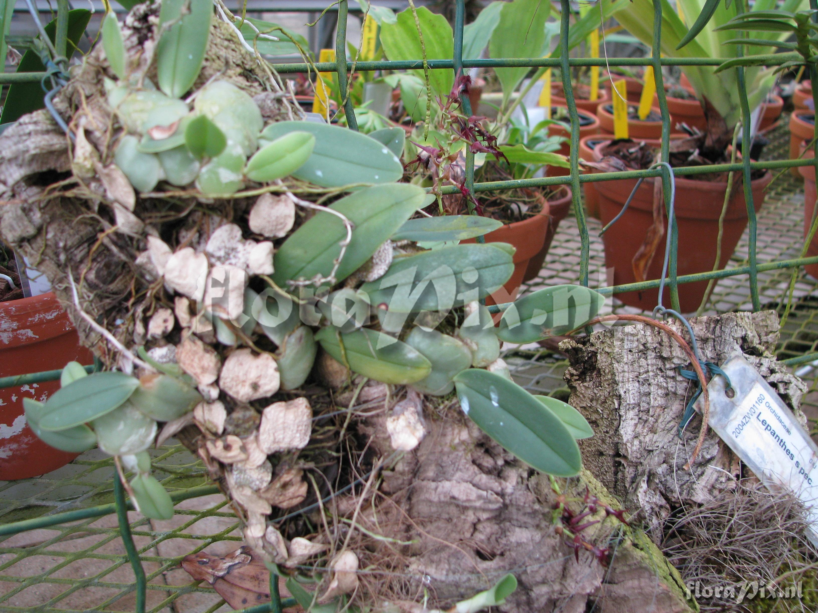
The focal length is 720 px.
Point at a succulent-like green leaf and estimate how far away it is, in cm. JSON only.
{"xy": [441, 279], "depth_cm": 28.9}
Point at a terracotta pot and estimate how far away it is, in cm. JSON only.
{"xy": [690, 231], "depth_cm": 65.5}
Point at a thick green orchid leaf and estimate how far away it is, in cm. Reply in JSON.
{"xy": [333, 230], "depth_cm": 27.7}
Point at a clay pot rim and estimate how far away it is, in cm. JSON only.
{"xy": [684, 179], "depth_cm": 65.0}
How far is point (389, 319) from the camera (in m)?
0.289
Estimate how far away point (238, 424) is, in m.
0.283
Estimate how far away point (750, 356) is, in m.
0.420
